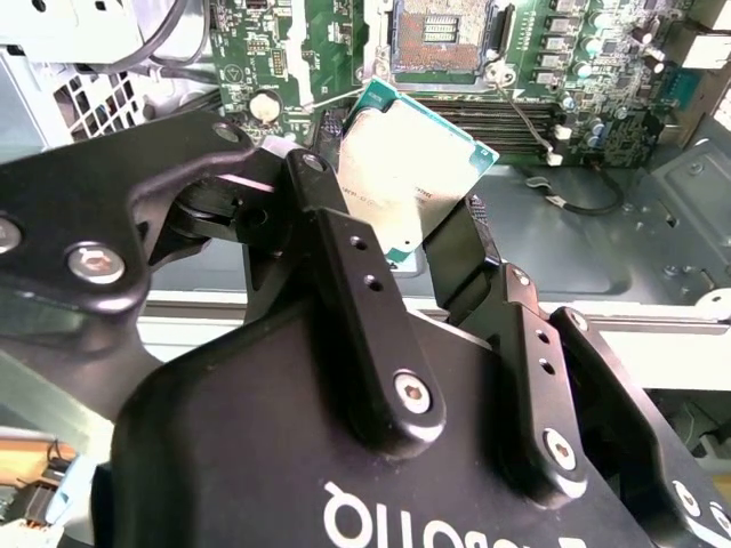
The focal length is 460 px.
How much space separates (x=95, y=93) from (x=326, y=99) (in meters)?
0.14

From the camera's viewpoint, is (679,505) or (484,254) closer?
(679,505)

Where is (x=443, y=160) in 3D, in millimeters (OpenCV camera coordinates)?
(26, -36, 146)

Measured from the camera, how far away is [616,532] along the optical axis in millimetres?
76

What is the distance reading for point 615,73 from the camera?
0.29m

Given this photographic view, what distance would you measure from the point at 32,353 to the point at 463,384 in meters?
0.07

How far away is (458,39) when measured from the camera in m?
0.28

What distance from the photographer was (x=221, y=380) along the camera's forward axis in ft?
0.21

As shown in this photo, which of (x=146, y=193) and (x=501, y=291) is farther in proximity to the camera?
(x=501, y=291)

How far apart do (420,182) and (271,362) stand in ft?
0.31

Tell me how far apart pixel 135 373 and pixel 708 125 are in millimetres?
333

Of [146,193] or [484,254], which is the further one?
[484,254]

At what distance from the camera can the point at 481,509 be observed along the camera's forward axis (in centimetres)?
6.8

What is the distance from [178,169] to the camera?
3.51 inches

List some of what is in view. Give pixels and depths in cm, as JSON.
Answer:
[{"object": "cpu", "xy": [411, 171], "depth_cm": 14.6}]

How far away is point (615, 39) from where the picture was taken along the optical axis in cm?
27.4

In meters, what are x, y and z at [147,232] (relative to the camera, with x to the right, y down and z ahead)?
(-0.042, -0.008, 0.088)

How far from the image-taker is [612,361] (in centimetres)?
11.4
